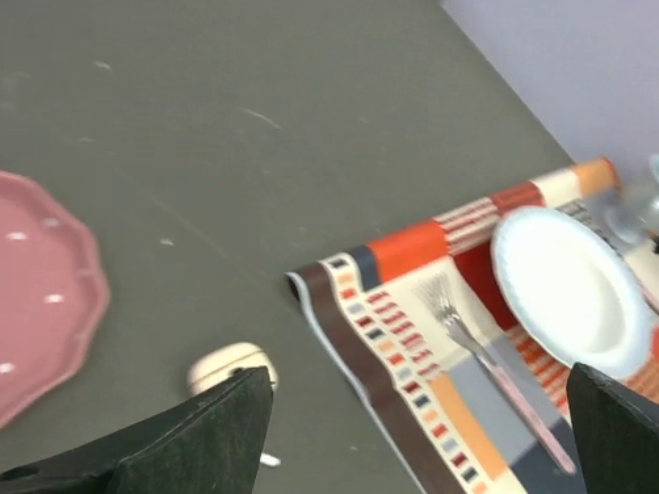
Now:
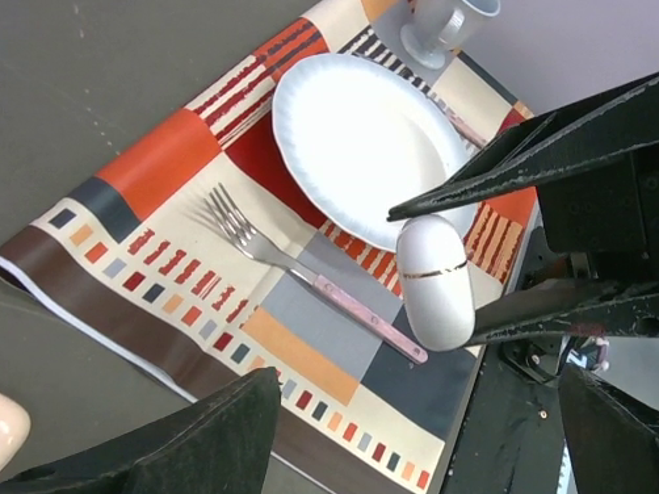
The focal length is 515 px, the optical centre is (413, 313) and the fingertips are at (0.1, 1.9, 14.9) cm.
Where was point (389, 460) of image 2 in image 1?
out of view
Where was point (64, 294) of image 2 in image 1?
[321, 313]
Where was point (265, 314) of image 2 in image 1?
[448, 380]
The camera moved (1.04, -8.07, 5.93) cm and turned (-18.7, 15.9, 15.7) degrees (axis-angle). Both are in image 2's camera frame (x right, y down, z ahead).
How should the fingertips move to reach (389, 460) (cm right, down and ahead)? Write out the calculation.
Match in image 1: out of view, so can't triangulate
Estimated depth ≈ 39.2 cm
Right of the camera = (x - centre x) * depth / focal length = (389 - 413) * 39.2 / 515 = -1.8 cm
Down from the camera = (y - centre y) * depth / focal length = (460 - 313) * 39.2 / 515 = 11.2 cm
From the fingertips = (right, down, depth) - fingertips = (-1.8, 11.2, 39.2) - (0.1, 1.9, 14.9) = (-1.9, 9.3, 24.3) cm
Would the fingertips close on that exact spot? no
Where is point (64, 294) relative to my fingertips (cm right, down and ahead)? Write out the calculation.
Match in image 1: (321, 313)
Lens distortion: small
Without the rotation = (321, 313) rotated by (18.7, -15.9, -15.7) degrees = (132, 183)
Parallax in y = 183 - 294 = -111 px
Pixels from centre = 183 - 313 = -130 px
Depth = (focal length * move down - pixels from centre * move ahead) / parallax = (515 * (-8.07) - (-130) * 5.93) / (-111) = (-4156.05 - (-770.9)) / (-111) = -3385.15 / (-111) = 30.5 cm
Right of the camera ≈ -21.0 cm
Down from the camera ≈ -1.1 cm
From the fingertips = (right, down, depth) - fingertips = (-21.0, -1.1, 30.5) - (0.1, 1.9, 14.9) = (-21.1, -3.0, 15.6) cm
Would the fingertips close on that exact spot? no
